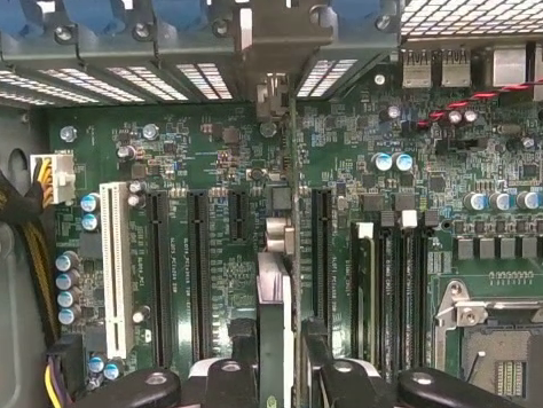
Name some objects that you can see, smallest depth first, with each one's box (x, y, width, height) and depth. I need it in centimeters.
white power connector: [30, 154, 46, 51]; 21.1 cm
white expansion slot: [100, 182, 33, 177]; 21.4 cm
black expansion slot: [312, 189, 20, 142]; 21.4 cm
silver blue capacitor: [393, 152, 21, 20]; 21.5 cm
silver blue capacitor: [372, 152, 21, 20]; 21.6 cm
black expansion slot: [228, 189, 21, 53]; 21.7 cm
silver blue capacitor: [80, 193, 20, 20]; 21.9 cm
black expansion slot: [187, 190, 26, 171]; 21.9 cm
black expansion slot: [145, 191, 30, 177]; 22.0 cm
silver blue capacitor: [81, 213, 18, 19]; 22.0 cm
silver blue capacitor: [55, 251, 25, 21]; 22.1 cm
silver blue capacitor: [87, 354, 18, 20]; 22.5 cm
silver blue capacitor: [103, 360, 21, 20]; 22.6 cm

